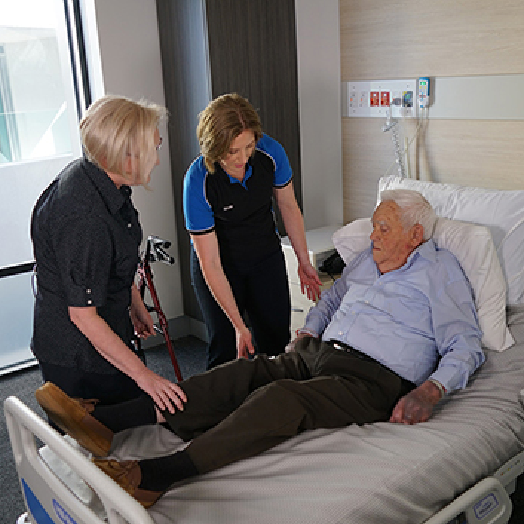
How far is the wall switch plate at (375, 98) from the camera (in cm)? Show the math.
Endpoints: (344, 102), (414, 100)
Physical span ≈ 34.9 cm
Span in the image = sqrt((414 - 344)^2 + (102 - 100)^2) = 70 px
Focal length ≈ 660 px
Distance from the camera = focal length * physical span / span in the image = 660 * 34.9 / 70 = 329.1 cm
